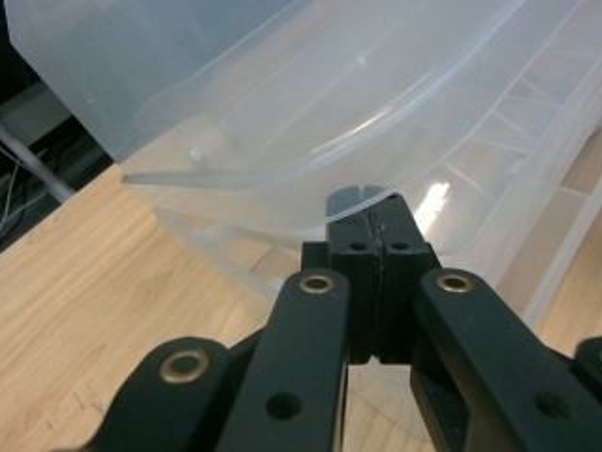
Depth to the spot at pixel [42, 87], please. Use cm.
145.7 centimeters.
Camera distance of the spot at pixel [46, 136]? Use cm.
152.5 centimeters.
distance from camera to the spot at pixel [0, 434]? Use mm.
274 millimeters.
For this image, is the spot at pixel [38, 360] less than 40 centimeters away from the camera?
Yes.
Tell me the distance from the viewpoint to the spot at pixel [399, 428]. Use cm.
20.5 centimeters.
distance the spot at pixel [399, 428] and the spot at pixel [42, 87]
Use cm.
166.4 centimeters.
